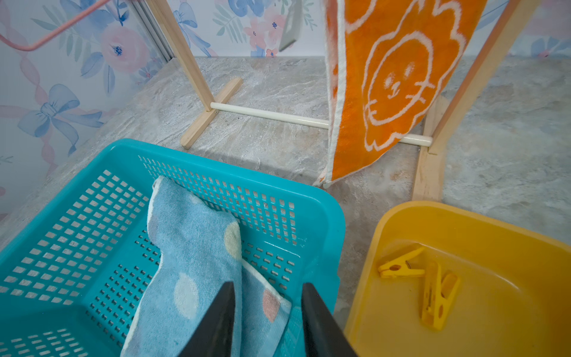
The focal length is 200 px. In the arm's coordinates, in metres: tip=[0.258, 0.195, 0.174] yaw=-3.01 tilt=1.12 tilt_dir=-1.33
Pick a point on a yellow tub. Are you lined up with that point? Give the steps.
Yellow tub: at (494, 241)
Going straight down, the gripper lands at: (305, 319)
Error right in the picture: about 0.184 m
Error up in the picture: about 0.052 m
Picture right, in the arm's axes = (cos(yaw), sin(yaw)) = (cos(-3.01), sin(-3.01)) = (-0.991, -0.131)
Picture up, in the arm's axes = (-sin(yaw), cos(yaw)) = (0.131, -0.991)
Move = error right * picture right + error up * picture up = 0.184 * (-0.991, -0.131) + 0.052 * (0.131, -0.991) = (-0.176, -0.076) m
New position = tip + move = (0.258, 0.195) + (-0.176, -0.076) = (0.082, 0.119) m
Distance to move = sqrt((-0.176)^2 + (-0.076)^2) = 0.192 m
Lined up (within 0.02 m)? 0.192 >= 0.02, so no
